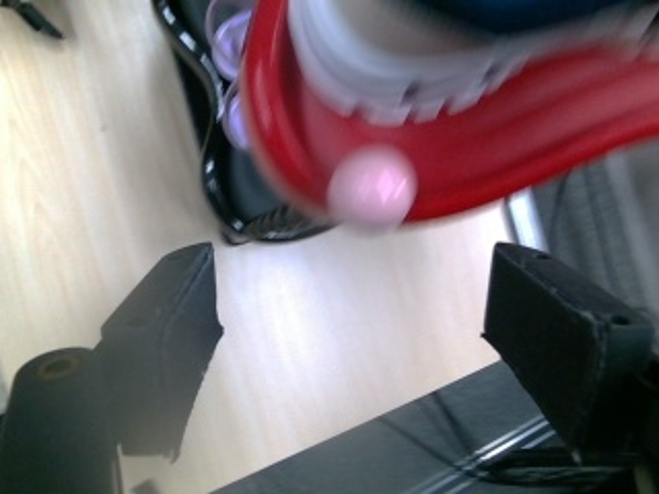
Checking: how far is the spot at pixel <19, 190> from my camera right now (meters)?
~0.417 m

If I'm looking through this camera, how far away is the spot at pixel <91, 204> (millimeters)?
~437 mm

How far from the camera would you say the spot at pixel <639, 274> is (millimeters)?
~1323 mm

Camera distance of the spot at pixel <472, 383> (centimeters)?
~130.9 cm

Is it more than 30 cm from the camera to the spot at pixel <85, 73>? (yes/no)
Yes

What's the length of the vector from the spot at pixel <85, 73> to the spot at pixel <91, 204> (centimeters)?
~13.2 cm

